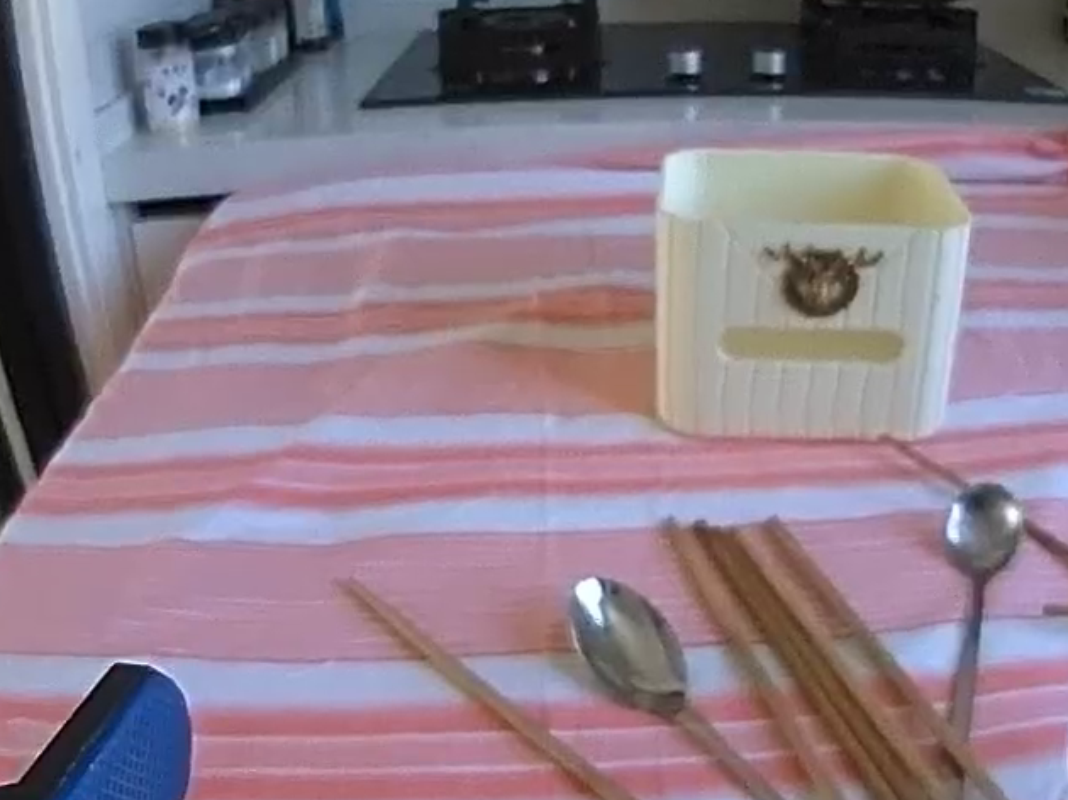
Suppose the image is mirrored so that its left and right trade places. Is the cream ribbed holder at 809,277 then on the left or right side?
left

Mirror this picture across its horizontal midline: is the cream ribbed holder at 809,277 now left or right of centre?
right

